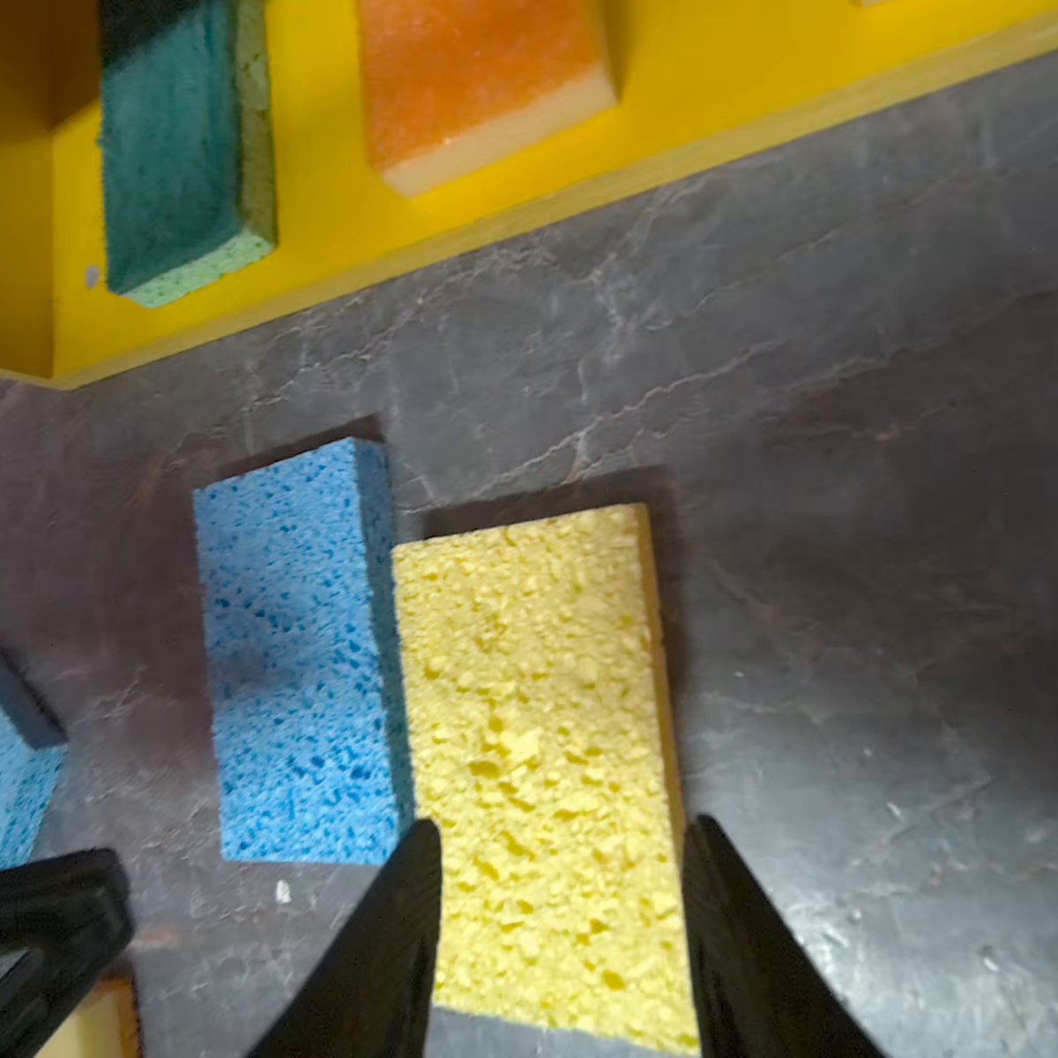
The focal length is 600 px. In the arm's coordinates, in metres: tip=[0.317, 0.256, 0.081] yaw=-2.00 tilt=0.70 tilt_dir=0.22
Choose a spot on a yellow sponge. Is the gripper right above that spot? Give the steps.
Yellow sponge: pixel (538, 711)
Spot straight below the gripper: (650, 751)
Gap right in the image ≈ -0.030 m
Gap up in the image ≈ 0.006 m
Image right, in the arm's axes = (cos(yaw), sin(yaw)) = (cos(-2.00), sin(-2.00)) = (-0.416, -0.909)
Image up, in the arm's axes = (-sin(yaw), cos(yaw)) = (0.909, -0.416)
Move = gap right × image right + gap up × image up = -0.030 × (-0.416, -0.909) + 0.006 × (0.909, -0.416) = (0.018, 0.025) m
Goal = tip + move = (0.317, 0.256) + (0.018, 0.025) = (0.335, 0.281) m
Length of the move = √(0.018² + 0.025²) = 0.031 m
Lined up (within 0.02 m)? 0.031 ≥ 0.02, so no
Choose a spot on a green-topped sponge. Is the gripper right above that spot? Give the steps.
Green-topped sponge: pixel (185, 78)
Spot straight below the gripper: (650, 751)
Gap right in the image ≈ -0.153 m
Gap up in the image ≈ 0.198 m
Image right, in the arm's axes = (cos(yaw), sin(yaw)) = (cos(-2.00), sin(-2.00)) = (-0.416, -0.909)
Image up, in the arm's axes = (-sin(yaw), cos(yaw)) = (0.909, -0.416)
Move = gap right × image right + gap up × image up = -0.153 × (-0.416, -0.909) + 0.198 × (0.909, -0.416) = (0.244, 0.057) m
Goal = tip + move = (0.317, 0.256) + (0.244, 0.057) = (0.561, 0.313) m
Length of the move = √(0.244² + 0.057²) = 0.251 m
Lined up (within 0.02 m)? 0.251 ≥ 0.02, so no
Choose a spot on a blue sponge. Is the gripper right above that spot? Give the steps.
Blue sponge: pixel (296, 523)
Spot straight below the gripper: (650, 751)
Gap right in the image ≈ -0.116 m
Gap up in the image ≈ 0.055 m
Image right, in the arm's axes = (cos(yaw), sin(yaw)) = (cos(-2.00), sin(-2.00)) = (-0.416, -0.909)
Image up, in the arm's axes = (-sin(yaw), cos(yaw)) = (0.909, -0.416)
Move = gap right × image right + gap up × image up = -0.116 × (-0.416, -0.909) + 0.055 × (0.909, -0.416) = (0.098, 0.083) m
Goal = tip + move = (0.317, 0.256) + (0.098, 0.083) = (0.415, 0.339) m
Length of the move = √(0.098² + 0.083²) = 0.128 m
Lined up (within 0.02 m)? 0.128 ≥ 0.02, so no
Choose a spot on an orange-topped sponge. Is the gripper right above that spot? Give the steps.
Orange-topped sponge: pixel (485, 75)
Spot straight below the gripper: (650, 751)
Gap right in the image ≈ -0.034 m
Gap up in the image ≈ 0.159 m
Image right, in the arm's axes = (cos(yaw), sin(yaw)) = (cos(-2.00), sin(-2.00)) = (-0.416, -0.909)
Image up, in the arm's axes = (-sin(yaw), cos(yaw)) = (0.909, -0.416)
Move = gap right × image right + gap up × image up = -0.034 × (-0.416, -0.909) + 0.159 × (0.909, -0.416) = (0.159, -0.035) m
Goal = tip + move = (0.317, 0.256) + (0.159, -0.035) = (0.476, 0.221) m
Length of the move = √(0.159² + (-0.035)²) = 0.163 m
Lined up (within 0.02 m)? 0.163 ≥ 0.02, so no
